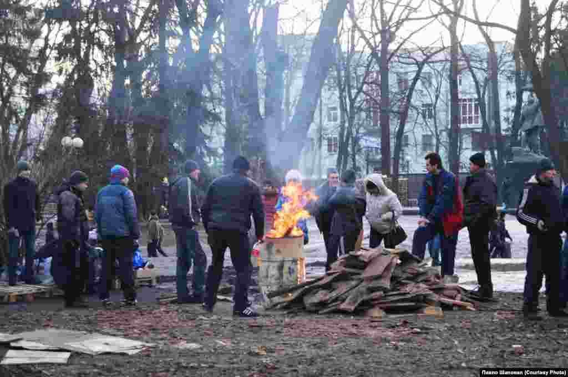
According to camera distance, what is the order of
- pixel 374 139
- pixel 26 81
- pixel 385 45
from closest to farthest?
pixel 26 81, pixel 385 45, pixel 374 139

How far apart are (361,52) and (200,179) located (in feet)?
48.4

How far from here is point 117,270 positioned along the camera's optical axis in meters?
13.0

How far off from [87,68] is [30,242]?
11152 millimetres

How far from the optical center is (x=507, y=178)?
34469 millimetres

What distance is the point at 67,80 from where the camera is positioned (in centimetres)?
2422

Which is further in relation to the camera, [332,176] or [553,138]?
[553,138]

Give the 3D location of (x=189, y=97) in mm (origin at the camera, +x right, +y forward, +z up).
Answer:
(-2520, 23109, 2416)

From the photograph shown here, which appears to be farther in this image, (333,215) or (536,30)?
(536,30)

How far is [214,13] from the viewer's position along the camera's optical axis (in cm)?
2091

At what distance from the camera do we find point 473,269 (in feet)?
48.8

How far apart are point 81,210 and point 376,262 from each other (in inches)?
152

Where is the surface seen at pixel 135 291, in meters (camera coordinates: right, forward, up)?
(-1.91, 11.15, -1.32)

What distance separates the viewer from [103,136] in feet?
83.6

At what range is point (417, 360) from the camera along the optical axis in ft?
22.7

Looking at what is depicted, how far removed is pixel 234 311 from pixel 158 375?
11.9 feet

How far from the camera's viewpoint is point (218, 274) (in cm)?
1028

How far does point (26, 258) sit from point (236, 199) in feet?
16.6

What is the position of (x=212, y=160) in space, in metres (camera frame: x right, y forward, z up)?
(-2.34, 28.22, 0.91)

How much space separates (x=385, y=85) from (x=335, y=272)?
87.2 ft

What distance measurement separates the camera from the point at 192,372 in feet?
21.5

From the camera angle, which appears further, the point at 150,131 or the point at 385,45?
the point at 385,45

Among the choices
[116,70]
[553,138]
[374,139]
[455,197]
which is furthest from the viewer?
[374,139]
